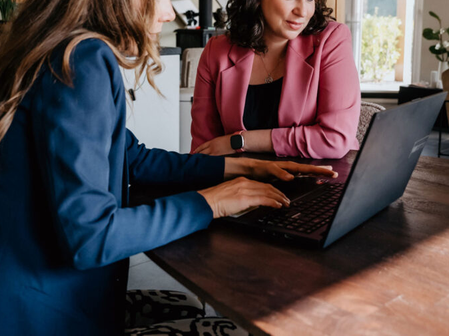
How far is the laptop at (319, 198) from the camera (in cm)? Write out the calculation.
Edges: (251, 230), (446, 93)
Physical size ≈ 41.3 cm
Size in the image = sqrt((446 - 251)^2 + (230 - 93)^2) = 238 px
Focal length ≈ 600 px
Distance = focal length * physical size / size in the image = 600 * 41.3 / 238 = 104.1 cm
